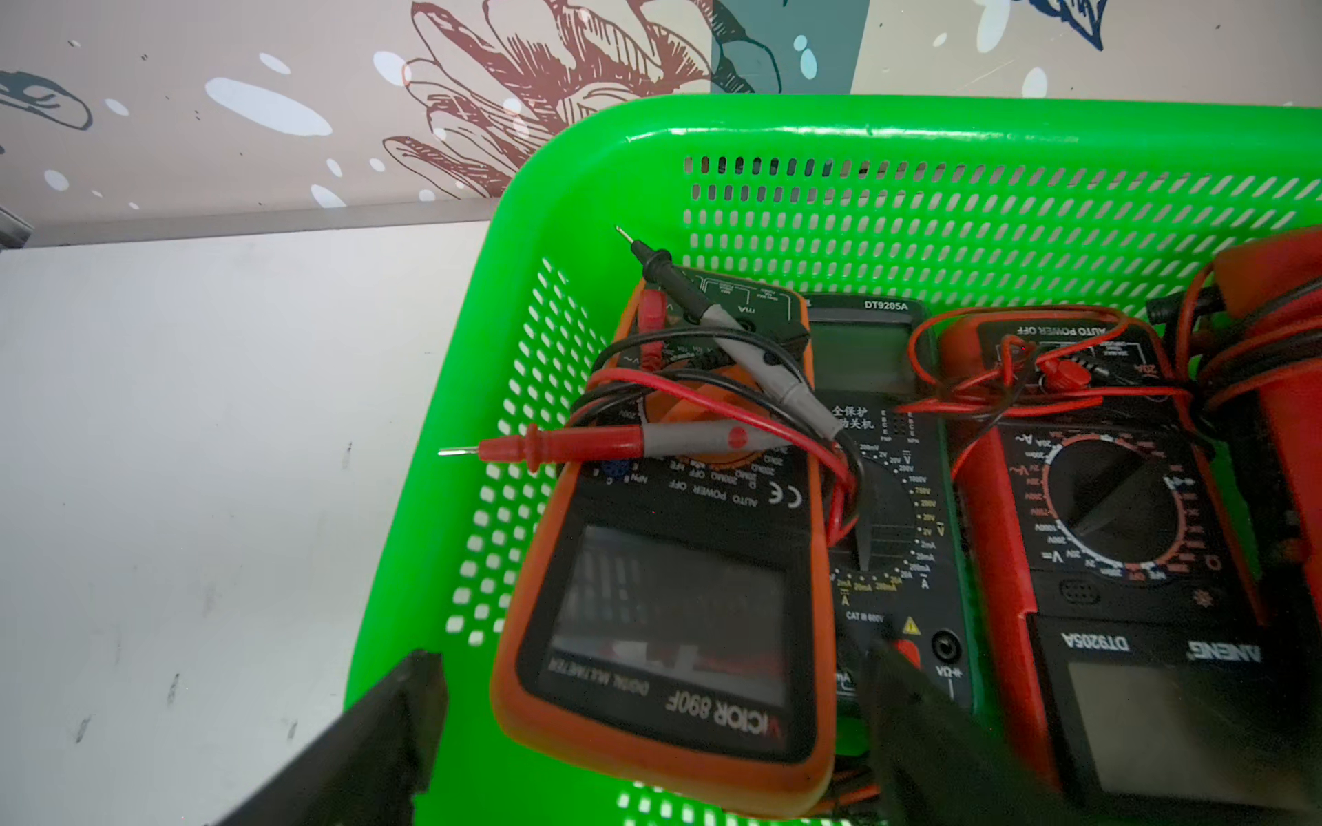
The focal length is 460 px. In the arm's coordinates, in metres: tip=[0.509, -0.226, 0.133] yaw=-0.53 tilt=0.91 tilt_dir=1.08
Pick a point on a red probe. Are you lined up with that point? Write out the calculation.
Red probe: pixel (573, 449)
Spot straight below the gripper: (657, 661)
Error right in the picture ≈ -0.023 m
Error up in the picture ≈ 0.049 m
Picture right, in the arm's axes = (cos(yaw), sin(yaw)) = (cos(-0.53), sin(-0.53)) = (0.863, -0.506)
Picture up, in the arm's axes = (-sin(yaw), cos(yaw)) = (0.506, 0.863)
Move = error right × picture right + error up × picture up = -0.023 × (0.863, -0.506) + 0.049 × (0.506, 0.863) = (0.005, 0.054) m
New position = tip + move = (0.509, -0.226) + (0.005, 0.054) = (0.514, -0.172) m
Length of the move = √(0.005² + 0.054²) = 0.054 m
Lined up (within 0.02 m)? 0.054 ≥ 0.02, so no
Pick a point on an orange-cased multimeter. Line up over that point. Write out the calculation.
Orange-cased multimeter: pixel (679, 607)
Spot straight below the gripper: (657, 661)
Error right in the picture ≈ 0.005 m
Error up in the picture ≈ 0.011 m
Picture right, in the arm's axes = (cos(yaw), sin(yaw)) = (cos(-0.53), sin(-0.53)) = (0.863, -0.506)
Picture up, in the arm's axes = (-sin(yaw), cos(yaw)) = (0.506, 0.863)
Move = error right × picture right + error up × picture up = 0.005 × (0.863, -0.506) + 0.011 × (0.506, 0.863) = (0.010, 0.007) m
New position = tip + move = (0.509, -0.226) + (0.010, 0.007) = (0.519, -0.219) m
Length of the move = √(0.010² + 0.007²) = 0.012 m
Already lined up (within 0.02 m)? 0.012 < 0.02, so yes
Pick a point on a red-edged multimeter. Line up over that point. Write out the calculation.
Red-edged multimeter: pixel (1116, 515)
Spot straight below the gripper: (657, 661)
Error right in the picture ≈ 0.167 m
Error up in the picture ≈ 0.042 m
Picture right, in the arm's axes = (cos(yaw), sin(yaw)) = (cos(-0.53), sin(-0.53)) = (0.863, -0.506)
Picture up, in the arm's axes = (-sin(yaw), cos(yaw)) = (0.506, 0.863)
Move = error right × picture right + error up × picture up = 0.167 × (0.863, -0.506) + 0.042 × (0.506, 0.863) = (0.165, -0.048) m
New position = tip + move = (0.509, -0.226) + (0.165, -0.048) = (0.674, -0.274) m
Length of the move = √(0.165² + (-0.048)²) = 0.172 m
Already lined up (within 0.02 m)? 0.172 ≥ 0.02, so no
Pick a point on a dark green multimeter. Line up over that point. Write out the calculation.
Dark green multimeter: pixel (880, 442)
Spot straight below the gripper: (657, 661)
Error right in the picture ≈ 0.092 m
Error up in the picture ≈ 0.074 m
Picture right, in the arm's axes = (cos(yaw), sin(yaw)) = (cos(-0.53), sin(-0.53)) = (0.863, -0.506)
Picture up, in the arm's axes = (-sin(yaw), cos(yaw)) = (0.506, 0.863)
Move = error right × picture right + error up × picture up = 0.092 × (0.863, -0.506) + 0.074 × (0.506, 0.863) = (0.117, 0.017) m
New position = tip + move = (0.509, -0.226) + (0.117, 0.017) = (0.626, -0.209) m
Length of the move = √(0.117² + 0.017²) = 0.118 m
Already lined up (within 0.02 m)? 0.118 ≥ 0.02, so no
